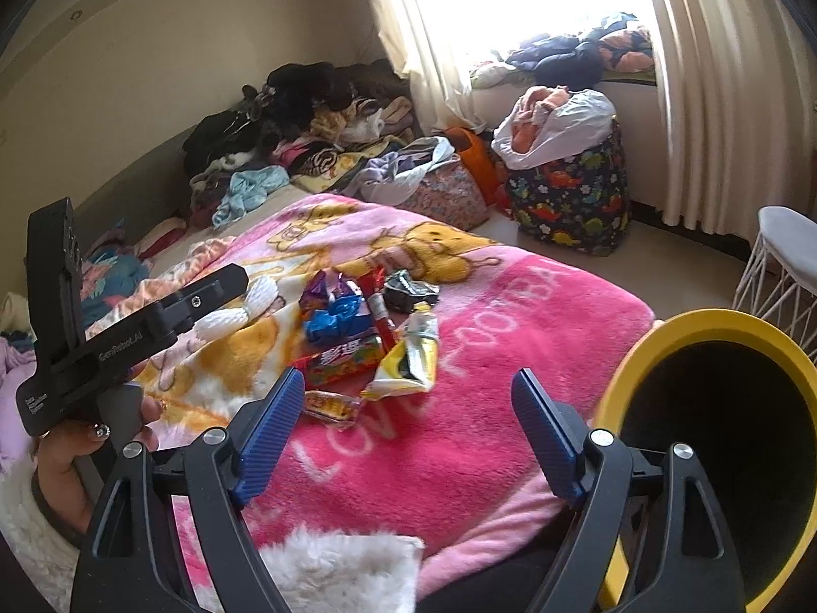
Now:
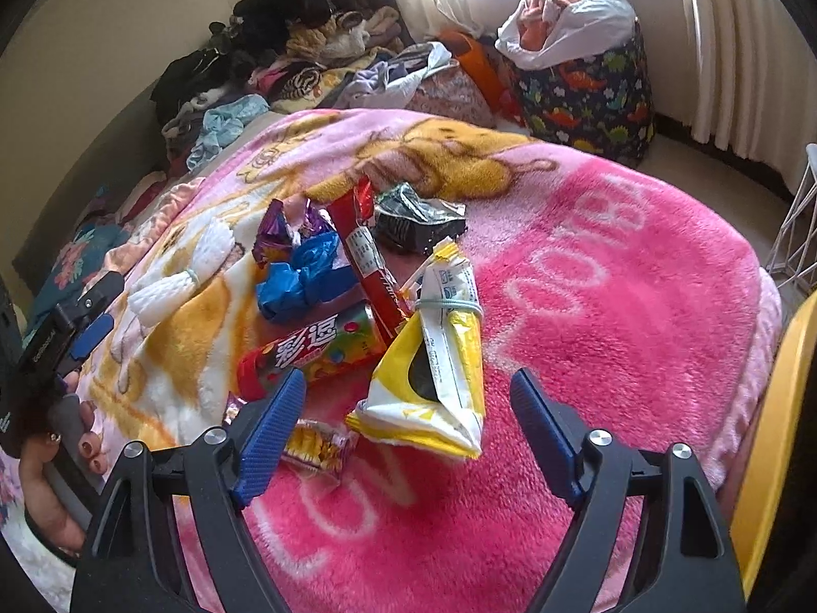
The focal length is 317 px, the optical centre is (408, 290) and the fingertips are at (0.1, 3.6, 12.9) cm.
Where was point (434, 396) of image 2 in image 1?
[410, 376]
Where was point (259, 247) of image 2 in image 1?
[304, 299]
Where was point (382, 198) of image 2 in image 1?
[389, 278]
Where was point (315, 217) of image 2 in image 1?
[344, 285]
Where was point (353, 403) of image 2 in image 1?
[365, 385]
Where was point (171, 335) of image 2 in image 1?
[227, 349]
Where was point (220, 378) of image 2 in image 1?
[272, 376]
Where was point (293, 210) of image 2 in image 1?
[328, 279]
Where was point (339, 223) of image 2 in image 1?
[363, 291]
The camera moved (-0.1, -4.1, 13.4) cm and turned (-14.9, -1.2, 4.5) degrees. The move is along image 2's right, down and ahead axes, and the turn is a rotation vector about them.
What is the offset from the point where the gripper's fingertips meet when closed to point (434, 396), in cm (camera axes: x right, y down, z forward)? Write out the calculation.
Same point in image 1: (410, 376)
Lens distortion: small
Corrected for the turn = (410, 376) rotated by (14.9, 1.2, -4.5) degrees = (420, 291)
Parallax in y = 291 - 396 = -105 px
Pixels from centre = 291 - 290 = 1 px
Depth = (focal length · move down - pixels from centre · move ahead) / parallax = (317 · (-4.1) - 1 · 13.4) / (-105) = (-1299.7 - 13.4) / (-105) = -1313.1 / (-105) = 12.5 cm
Right of the camera = (x - centre x) · depth / focal length = (434 - 408) · 12.5 / 317 = 1.0 cm
Down from the camera = (y - centre y) · depth / focal length = (396 - 290) · 12.5 / 317 = 4.2 cm
From the fingertips = (right, down, depth) - fingertips = (1.0, 4.2, 12.5) - (0.1, 3.6, 12.9) = (0.9, 0.6, -0.4) cm
Would closing now pinch that exact spot? yes
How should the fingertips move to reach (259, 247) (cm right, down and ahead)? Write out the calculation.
Same point in image 1: (304, 299)
Lens distortion: too large to triangulate
Depth by eye ≈ 23.2 cm
Right of the camera ≈ -11.9 cm
Down from the camera ≈ -3.4 cm
From the fingertips = (right, down, depth) - fingertips = (-11.9, -3.4, 23.2) - (0.1, 3.6, 12.9) = (-12.0, -7.0, 10.3) cm
Would closing now pinch that exact spot? no
